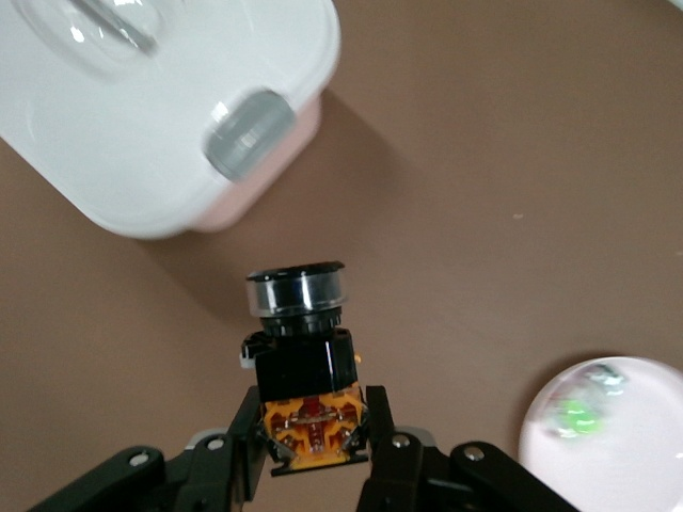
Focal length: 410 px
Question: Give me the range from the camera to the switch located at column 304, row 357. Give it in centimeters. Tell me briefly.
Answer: That's 13.5 cm.

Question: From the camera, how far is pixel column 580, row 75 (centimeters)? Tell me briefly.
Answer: It's about 43.8 cm away.

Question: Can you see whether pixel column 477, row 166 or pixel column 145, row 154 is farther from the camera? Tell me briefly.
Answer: I'd go with pixel column 477, row 166.

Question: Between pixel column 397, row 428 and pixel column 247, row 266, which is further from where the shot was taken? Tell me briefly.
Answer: It's pixel column 247, row 266.

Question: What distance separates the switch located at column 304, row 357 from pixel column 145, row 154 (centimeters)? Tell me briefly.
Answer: ~21.9 cm

